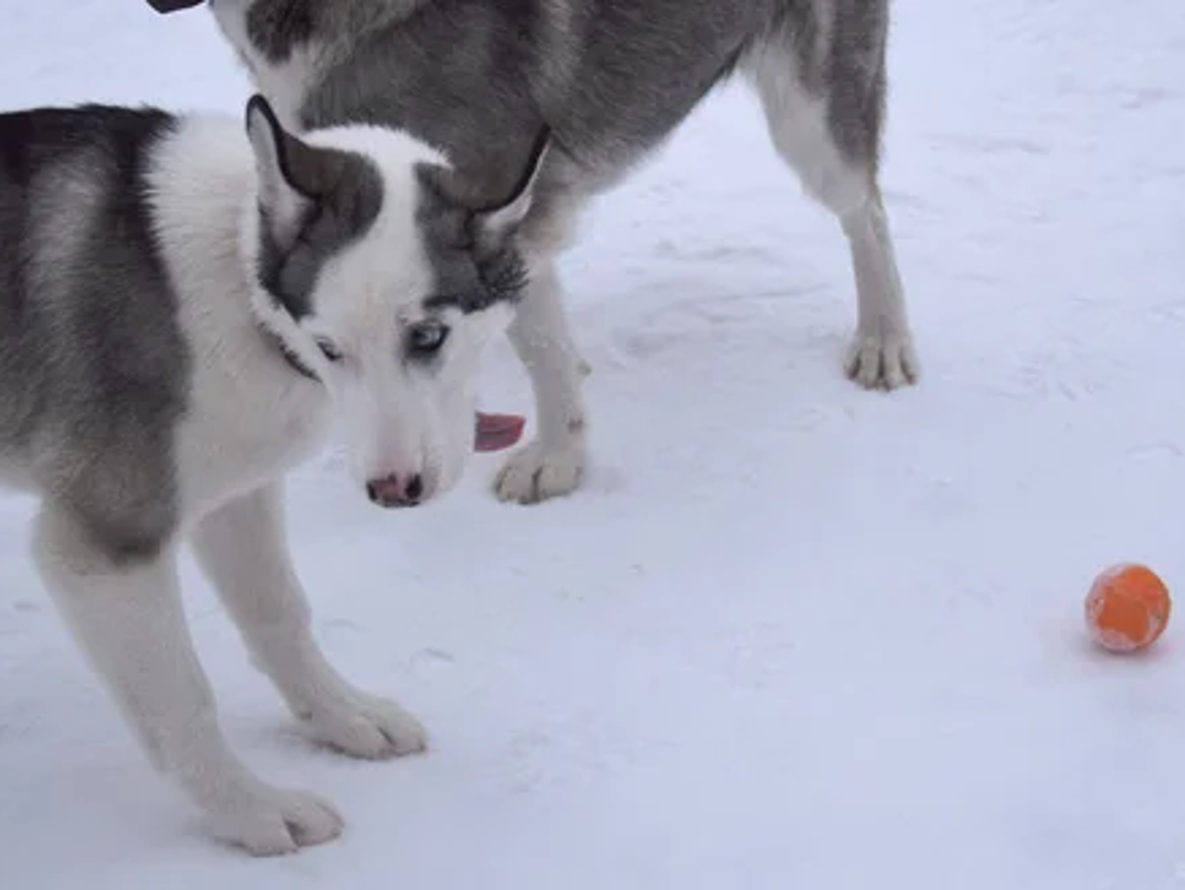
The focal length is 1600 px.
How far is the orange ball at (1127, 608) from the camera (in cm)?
344.1
